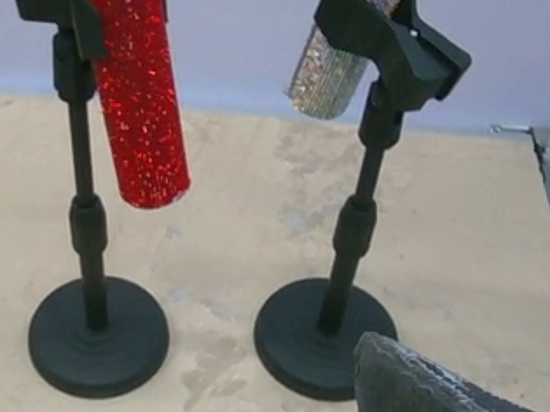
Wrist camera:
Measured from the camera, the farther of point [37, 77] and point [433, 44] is point [37, 77].
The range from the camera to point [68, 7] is 15 inches.
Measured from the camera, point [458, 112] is 33 inches away.
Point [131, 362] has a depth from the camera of 22 inches.
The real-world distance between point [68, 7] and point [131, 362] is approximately 11 inches.
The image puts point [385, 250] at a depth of 27 inches.
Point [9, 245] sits 25 inches from the camera.
